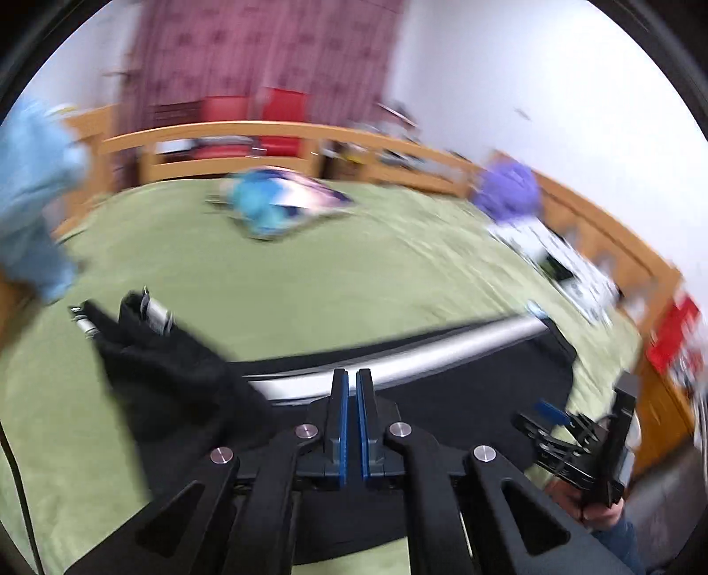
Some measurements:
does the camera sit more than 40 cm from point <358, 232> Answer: Yes.
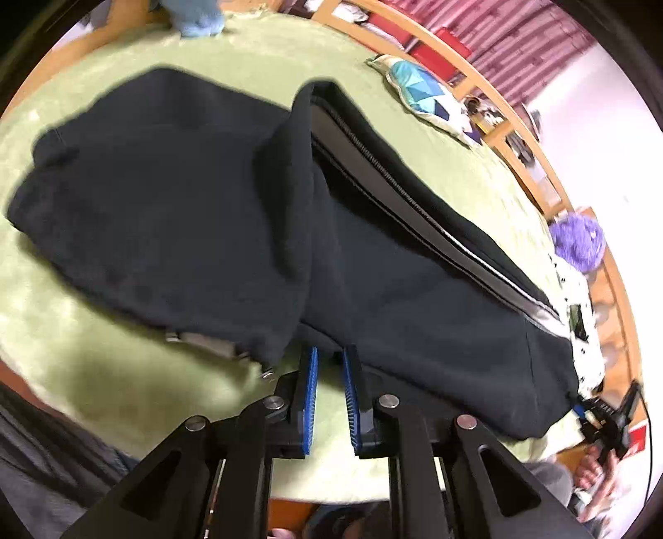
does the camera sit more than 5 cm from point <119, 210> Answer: Yes.
